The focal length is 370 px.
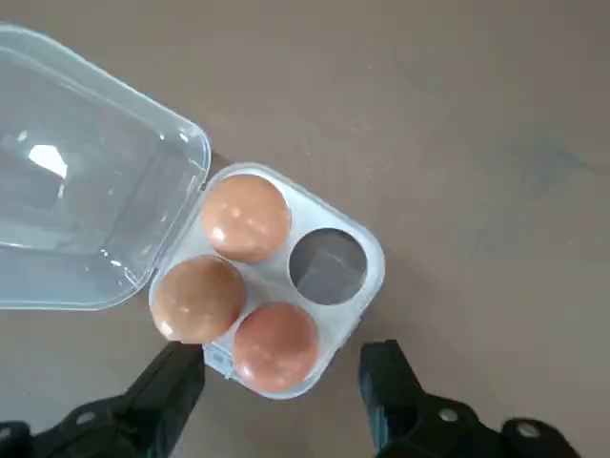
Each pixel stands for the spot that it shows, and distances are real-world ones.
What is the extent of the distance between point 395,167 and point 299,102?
68mm

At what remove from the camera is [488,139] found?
21.3 centimetres

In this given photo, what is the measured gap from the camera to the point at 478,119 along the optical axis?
213mm

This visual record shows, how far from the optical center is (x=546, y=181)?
21.4cm

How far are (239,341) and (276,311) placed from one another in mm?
24

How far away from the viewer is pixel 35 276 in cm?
16.1

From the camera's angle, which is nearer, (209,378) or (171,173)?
(171,173)

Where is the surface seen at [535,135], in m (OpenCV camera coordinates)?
(0.132, -0.057, 0.212)

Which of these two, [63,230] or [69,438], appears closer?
[69,438]

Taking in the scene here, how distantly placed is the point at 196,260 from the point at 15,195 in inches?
3.13

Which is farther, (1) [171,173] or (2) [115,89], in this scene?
(1) [171,173]

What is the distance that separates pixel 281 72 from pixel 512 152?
0.468 feet

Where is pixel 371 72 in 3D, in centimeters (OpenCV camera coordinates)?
(3.7, -9.3, 21.3)

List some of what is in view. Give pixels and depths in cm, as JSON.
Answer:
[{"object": "flap lid", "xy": [87, 180], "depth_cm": 17.1}, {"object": "tray", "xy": [367, 277], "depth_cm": 19.1}]

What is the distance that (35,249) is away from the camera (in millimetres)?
167

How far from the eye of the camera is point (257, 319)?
0.605 ft

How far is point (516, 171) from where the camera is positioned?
0.214 meters

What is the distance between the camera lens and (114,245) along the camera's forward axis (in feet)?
0.622
